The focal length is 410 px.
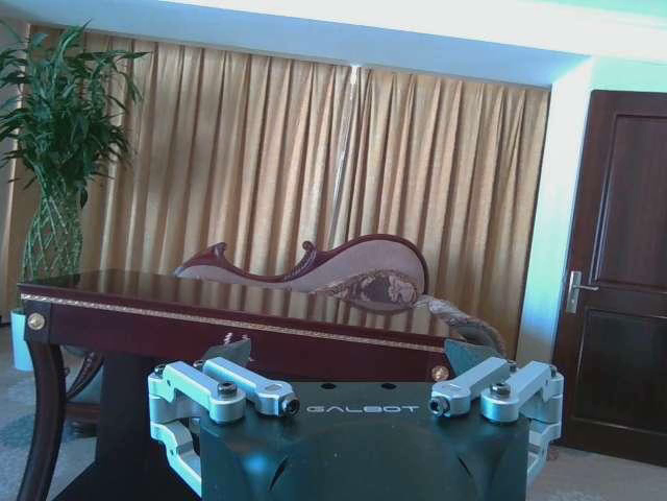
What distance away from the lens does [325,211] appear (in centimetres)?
321.9

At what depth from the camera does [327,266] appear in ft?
8.735

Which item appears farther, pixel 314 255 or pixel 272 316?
pixel 314 255

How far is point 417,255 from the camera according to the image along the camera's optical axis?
267.2 cm

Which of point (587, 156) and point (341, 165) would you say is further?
point (341, 165)

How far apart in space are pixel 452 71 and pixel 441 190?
86.4 cm

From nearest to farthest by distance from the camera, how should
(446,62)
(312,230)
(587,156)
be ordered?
(587,156) < (446,62) < (312,230)

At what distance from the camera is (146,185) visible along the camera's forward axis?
10.472 feet

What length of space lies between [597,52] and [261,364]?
261.9 cm

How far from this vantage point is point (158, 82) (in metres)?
3.155

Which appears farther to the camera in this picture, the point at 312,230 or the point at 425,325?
the point at 312,230

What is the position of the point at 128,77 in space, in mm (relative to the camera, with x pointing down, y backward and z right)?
(-1182, -2730, -1352)

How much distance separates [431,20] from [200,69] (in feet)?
5.875

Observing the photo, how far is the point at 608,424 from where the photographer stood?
225.2cm

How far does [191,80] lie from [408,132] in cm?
174.2

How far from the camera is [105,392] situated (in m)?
1.492

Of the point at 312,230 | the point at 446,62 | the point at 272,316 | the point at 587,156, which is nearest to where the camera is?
the point at 272,316

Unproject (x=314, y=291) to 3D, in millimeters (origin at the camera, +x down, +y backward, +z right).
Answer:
(233, -2464, -89)

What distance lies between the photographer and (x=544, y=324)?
251.9 centimetres

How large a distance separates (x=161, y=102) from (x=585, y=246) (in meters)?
3.107

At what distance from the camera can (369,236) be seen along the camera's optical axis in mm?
2681

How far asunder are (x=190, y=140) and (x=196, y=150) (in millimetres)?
94

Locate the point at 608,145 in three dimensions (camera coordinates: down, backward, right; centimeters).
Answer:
(-59.6, -224.3, 154.9)
